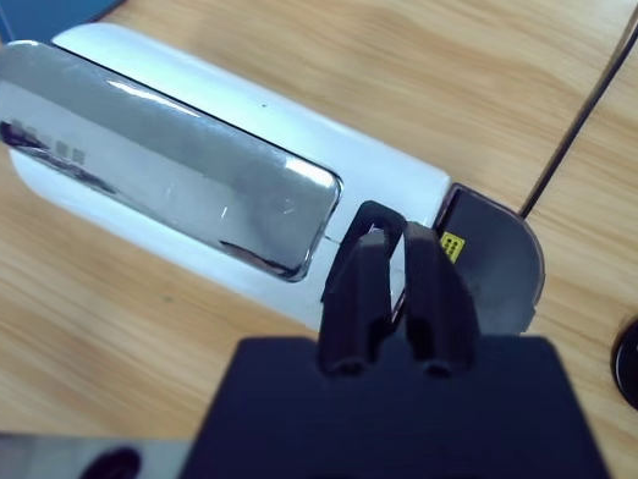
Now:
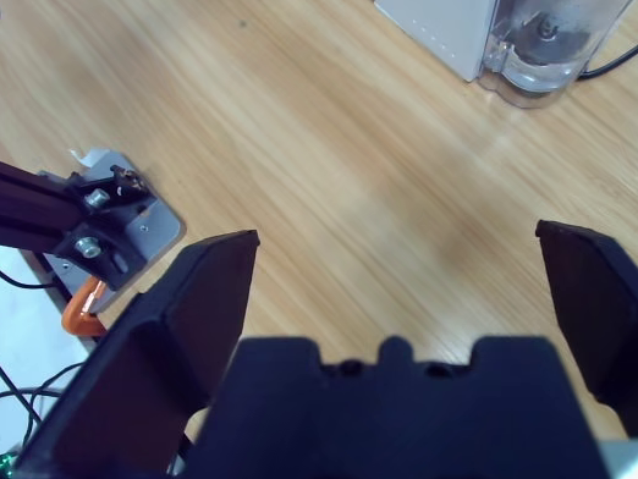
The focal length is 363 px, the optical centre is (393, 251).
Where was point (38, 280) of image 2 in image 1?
out of view
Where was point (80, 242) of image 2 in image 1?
out of view
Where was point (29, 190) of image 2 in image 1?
out of view
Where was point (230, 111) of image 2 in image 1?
[198, 384]
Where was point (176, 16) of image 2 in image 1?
[106, 309]
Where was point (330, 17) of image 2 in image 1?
hidden
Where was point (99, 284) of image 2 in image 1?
out of view
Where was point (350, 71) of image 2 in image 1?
[282, 317]
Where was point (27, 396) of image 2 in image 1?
out of view
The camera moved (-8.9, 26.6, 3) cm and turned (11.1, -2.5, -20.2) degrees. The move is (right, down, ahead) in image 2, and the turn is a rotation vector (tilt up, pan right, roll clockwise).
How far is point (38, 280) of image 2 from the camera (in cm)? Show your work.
Match in image 1: out of view, so can't triangulate
Depth by eye ≈ 33.0 cm
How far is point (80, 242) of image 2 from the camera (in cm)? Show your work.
Match in image 1: out of view, so can't triangulate
Depth by eye ≈ 28.4 cm
